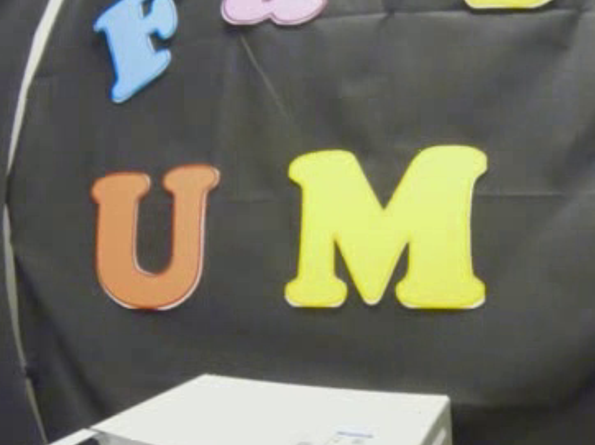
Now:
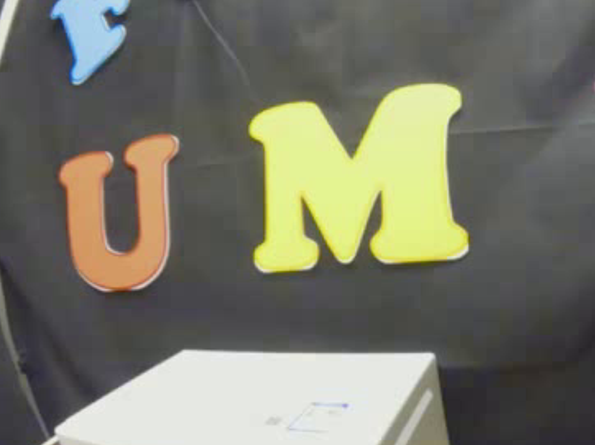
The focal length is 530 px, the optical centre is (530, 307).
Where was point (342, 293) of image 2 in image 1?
[365, 331]
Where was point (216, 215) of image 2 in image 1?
[250, 248]
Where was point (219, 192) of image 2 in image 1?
[255, 227]
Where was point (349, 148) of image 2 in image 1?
[381, 199]
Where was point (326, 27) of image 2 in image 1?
[366, 80]
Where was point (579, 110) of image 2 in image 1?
[592, 181]
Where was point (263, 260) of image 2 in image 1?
[293, 294]
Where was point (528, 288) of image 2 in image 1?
[536, 340]
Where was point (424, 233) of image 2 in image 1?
[446, 283]
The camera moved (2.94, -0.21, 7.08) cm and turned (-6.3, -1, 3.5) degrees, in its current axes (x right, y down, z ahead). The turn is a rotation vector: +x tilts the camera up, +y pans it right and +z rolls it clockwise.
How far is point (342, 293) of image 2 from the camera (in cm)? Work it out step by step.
Same point in image 1: (365, 331)
Lens distortion: too large to triangulate
Estimated depth ≈ 81.0 cm
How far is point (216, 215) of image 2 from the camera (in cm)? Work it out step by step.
Same point in image 1: (250, 248)
Lens distortion: too large to triangulate
Estimated depth ≈ 77.3 cm
